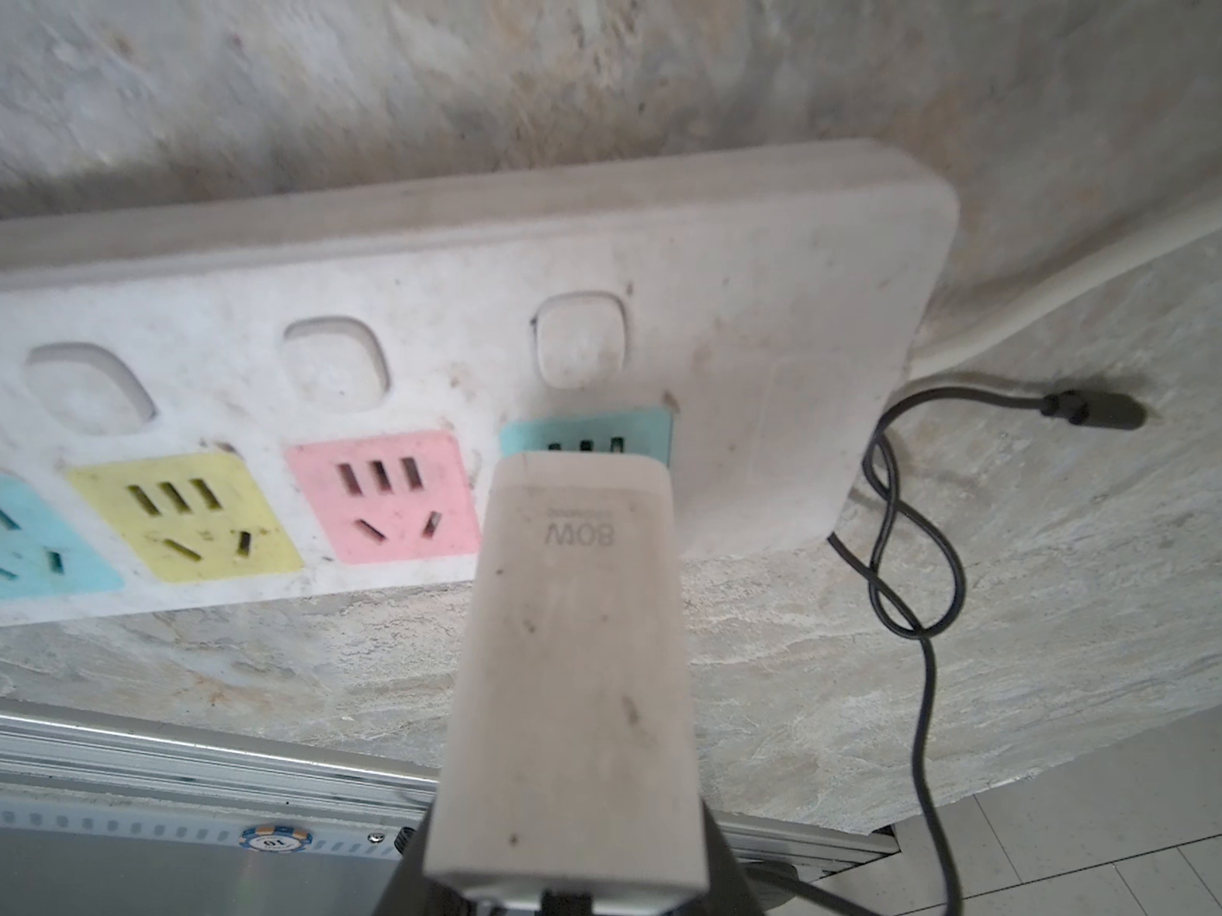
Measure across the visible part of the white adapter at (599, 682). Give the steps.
True span ~ 3.3 cm
Edges: (459, 667), (689, 693)
Span in the image = sqrt((689 - 459)**2 + (693 - 667)**2) = 231 px
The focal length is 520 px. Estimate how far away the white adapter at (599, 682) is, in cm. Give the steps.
Distance from the camera = focal length * true span / span in the image = 520 * 3.3 / 231 = 7.4 cm
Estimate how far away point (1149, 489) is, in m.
0.18
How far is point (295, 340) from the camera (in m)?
0.09
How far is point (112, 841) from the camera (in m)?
0.31
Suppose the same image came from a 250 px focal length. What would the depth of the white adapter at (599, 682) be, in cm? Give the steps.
Distance from the camera = focal length * true span / span in the image = 250 * 3.3 / 231 = 3.6 cm
